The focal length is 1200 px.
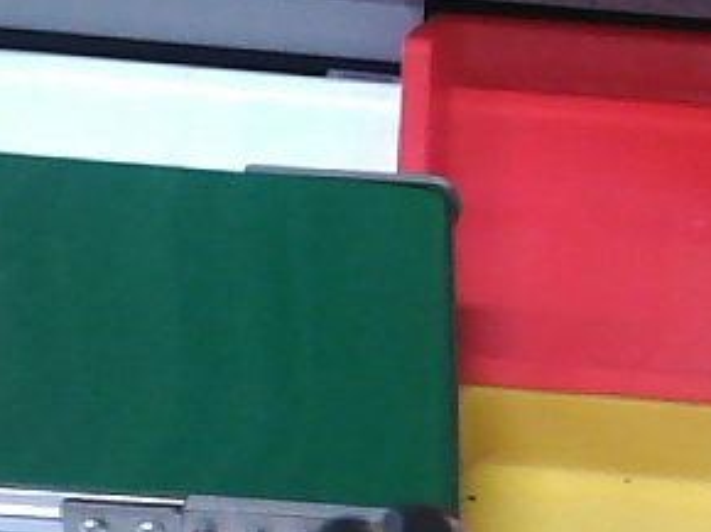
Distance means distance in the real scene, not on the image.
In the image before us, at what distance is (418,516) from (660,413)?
1.069ft

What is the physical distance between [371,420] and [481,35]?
29.1 cm

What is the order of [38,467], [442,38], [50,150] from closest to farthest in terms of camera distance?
[38,467], [50,150], [442,38]

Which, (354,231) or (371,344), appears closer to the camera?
(371,344)

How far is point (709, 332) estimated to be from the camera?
49.0 cm

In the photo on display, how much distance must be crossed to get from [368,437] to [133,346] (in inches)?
3.16

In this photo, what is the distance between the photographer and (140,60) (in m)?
0.624

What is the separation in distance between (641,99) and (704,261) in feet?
0.389

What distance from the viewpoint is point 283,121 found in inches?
23.15

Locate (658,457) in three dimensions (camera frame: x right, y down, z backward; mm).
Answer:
(108, 68, -429)

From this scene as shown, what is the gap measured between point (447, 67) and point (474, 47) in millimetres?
16

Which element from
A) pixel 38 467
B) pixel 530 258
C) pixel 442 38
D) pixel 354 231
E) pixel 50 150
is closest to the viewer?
pixel 38 467

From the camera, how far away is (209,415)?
1.170 feet

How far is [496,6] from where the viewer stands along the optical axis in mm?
601

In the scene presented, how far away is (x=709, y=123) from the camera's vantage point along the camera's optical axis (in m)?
0.601

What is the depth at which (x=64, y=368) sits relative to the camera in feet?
1.205

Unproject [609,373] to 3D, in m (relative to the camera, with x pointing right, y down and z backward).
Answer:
(0.090, 0.038, -0.427)

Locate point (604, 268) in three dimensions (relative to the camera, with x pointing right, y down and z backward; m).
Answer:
(0.107, 0.001, -0.517)

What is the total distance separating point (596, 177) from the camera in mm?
564

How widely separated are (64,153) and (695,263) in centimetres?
28.8

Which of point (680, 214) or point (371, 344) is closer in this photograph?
point (371, 344)

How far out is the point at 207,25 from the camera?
61.0cm

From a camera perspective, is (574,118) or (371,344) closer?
(371,344)
